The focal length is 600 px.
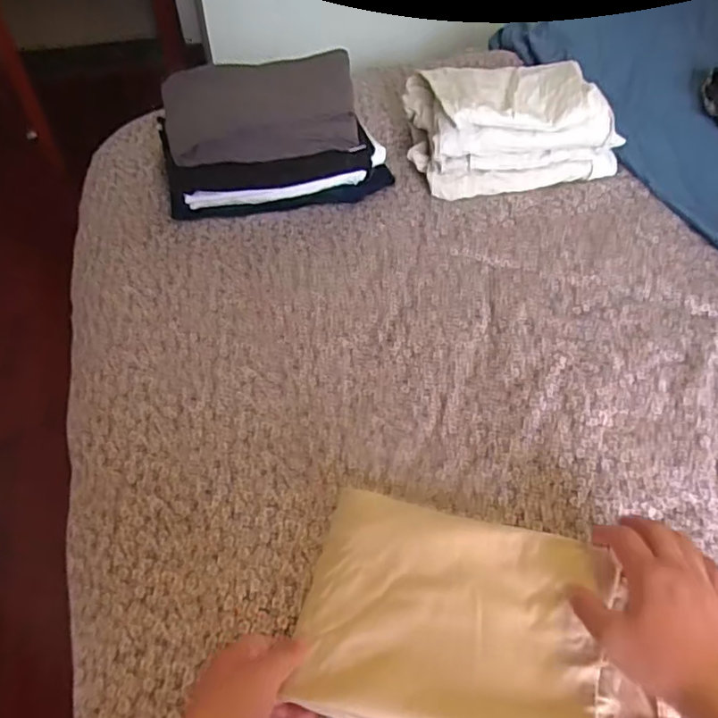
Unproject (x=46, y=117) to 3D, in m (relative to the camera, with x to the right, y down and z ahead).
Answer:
(-0.831, -0.643, 1.594)

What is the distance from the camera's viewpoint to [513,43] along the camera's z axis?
1.120 metres

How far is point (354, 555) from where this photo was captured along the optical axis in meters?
0.488

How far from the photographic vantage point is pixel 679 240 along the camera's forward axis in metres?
0.794

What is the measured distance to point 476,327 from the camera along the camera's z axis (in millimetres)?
703

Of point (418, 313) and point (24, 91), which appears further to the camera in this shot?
point (24, 91)

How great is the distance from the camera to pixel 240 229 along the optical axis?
0.819 metres

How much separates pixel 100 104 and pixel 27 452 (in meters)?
1.085

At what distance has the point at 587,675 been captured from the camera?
0.441 m

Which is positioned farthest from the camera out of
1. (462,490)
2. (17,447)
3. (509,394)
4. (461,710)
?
(17,447)

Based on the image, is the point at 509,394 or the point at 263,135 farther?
the point at 263,135

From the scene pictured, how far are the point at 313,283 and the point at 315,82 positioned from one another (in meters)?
0.290

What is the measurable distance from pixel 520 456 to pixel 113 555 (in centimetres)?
39.2

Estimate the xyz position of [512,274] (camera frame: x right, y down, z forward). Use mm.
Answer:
(193, -106, 755)

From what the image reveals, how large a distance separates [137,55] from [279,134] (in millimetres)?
1369

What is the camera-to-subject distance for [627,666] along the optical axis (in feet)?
1.252

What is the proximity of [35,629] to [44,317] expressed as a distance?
2.548 feet

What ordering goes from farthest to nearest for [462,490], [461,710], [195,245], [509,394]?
[195,245] → [509,394] → [462,490] → [461,710]

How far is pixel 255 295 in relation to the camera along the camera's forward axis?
28.65 inches

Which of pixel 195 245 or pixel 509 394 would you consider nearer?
pixel 509 394

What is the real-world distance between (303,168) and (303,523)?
0.493 meters

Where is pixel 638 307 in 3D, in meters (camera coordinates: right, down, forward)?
(0.336, -0.062, 0.721)

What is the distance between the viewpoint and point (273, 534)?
548 mm
